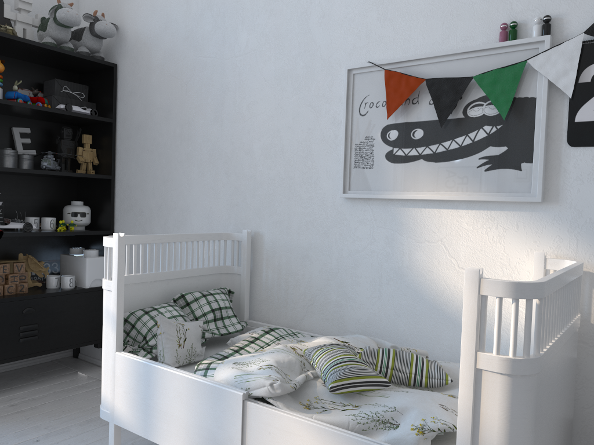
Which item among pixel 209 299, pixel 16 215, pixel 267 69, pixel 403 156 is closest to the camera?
pixel 403 156

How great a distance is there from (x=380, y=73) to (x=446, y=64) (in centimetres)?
24

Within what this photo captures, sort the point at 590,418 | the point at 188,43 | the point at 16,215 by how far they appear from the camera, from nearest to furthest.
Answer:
the point at 590,418
the point at 188,43
the point at 16,215

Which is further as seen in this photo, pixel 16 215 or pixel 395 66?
pixel 16 215

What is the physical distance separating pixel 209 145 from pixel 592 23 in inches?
61.8

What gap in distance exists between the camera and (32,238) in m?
2.80

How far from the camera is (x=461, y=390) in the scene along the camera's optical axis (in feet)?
3.35

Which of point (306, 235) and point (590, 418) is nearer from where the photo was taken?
point (590, 418)

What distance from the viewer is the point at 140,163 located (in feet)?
8.85

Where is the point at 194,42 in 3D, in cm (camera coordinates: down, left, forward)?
(-88, 49, 244)

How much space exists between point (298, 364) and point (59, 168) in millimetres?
1905

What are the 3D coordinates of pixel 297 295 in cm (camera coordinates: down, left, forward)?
(28, 0, 210)

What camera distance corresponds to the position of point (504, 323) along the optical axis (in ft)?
5.33

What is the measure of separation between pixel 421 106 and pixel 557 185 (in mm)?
505

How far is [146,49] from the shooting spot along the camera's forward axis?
2653 mm

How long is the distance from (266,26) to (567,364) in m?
1.70

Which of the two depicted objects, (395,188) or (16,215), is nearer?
(395,188)

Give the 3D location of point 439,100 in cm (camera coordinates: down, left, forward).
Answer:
(-42, -47, 170)

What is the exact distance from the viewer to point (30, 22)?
2.65 m

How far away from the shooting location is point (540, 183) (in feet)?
5.02

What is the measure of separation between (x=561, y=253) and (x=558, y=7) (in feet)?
2.39

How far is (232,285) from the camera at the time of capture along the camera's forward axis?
88.8 inches

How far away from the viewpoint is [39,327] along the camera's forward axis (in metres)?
2.52
